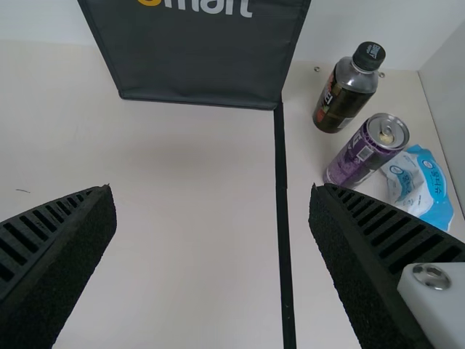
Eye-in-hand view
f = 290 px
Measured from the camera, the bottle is 0.43 m away.
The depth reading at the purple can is 0.38 m.
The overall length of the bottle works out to 0.16 m.
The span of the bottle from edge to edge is 0.07 m.
